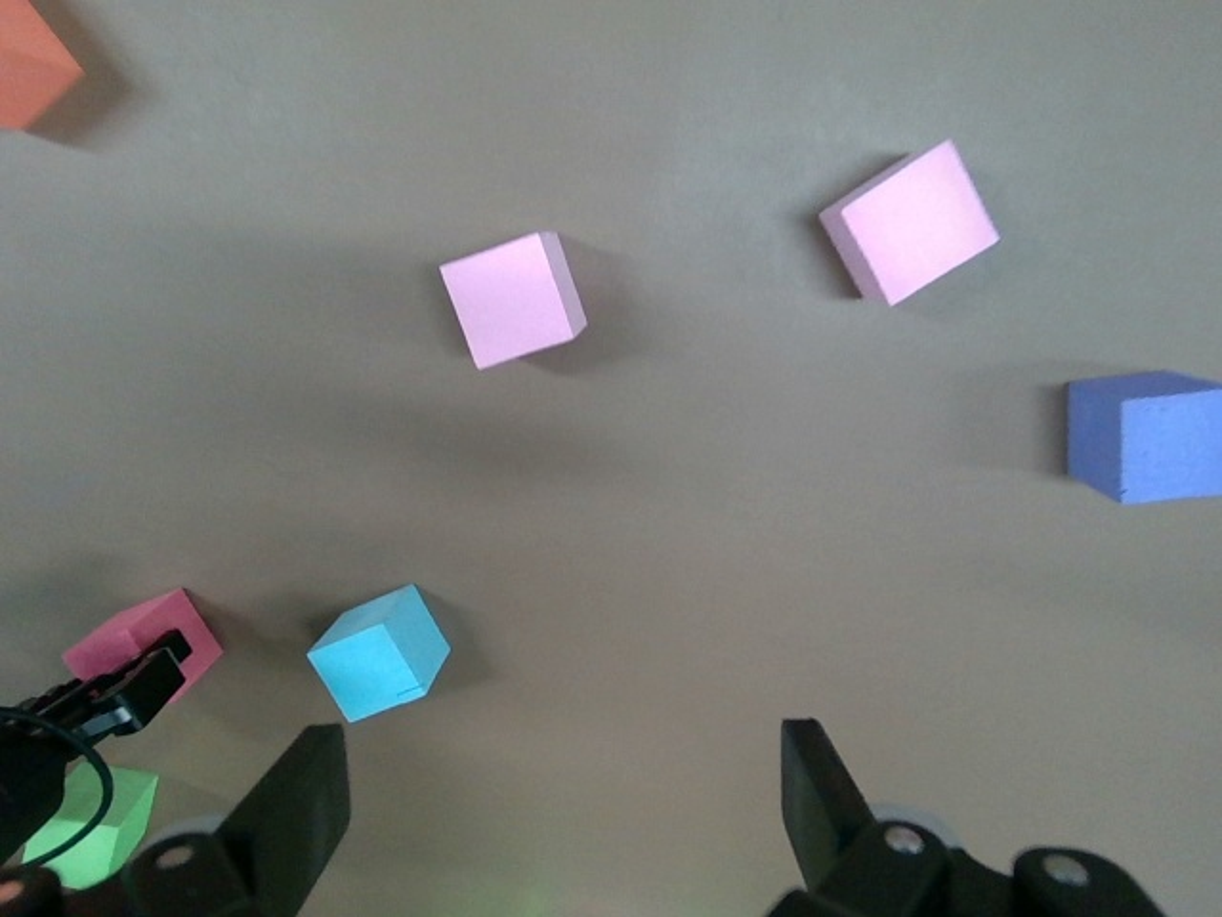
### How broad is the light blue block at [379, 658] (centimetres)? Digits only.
8.0

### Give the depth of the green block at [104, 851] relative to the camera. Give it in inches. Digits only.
21.7

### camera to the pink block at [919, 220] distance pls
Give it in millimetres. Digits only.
381

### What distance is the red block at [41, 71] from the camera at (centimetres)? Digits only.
42.7

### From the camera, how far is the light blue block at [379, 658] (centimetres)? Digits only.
47.9

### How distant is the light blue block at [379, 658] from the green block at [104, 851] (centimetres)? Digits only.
29.3

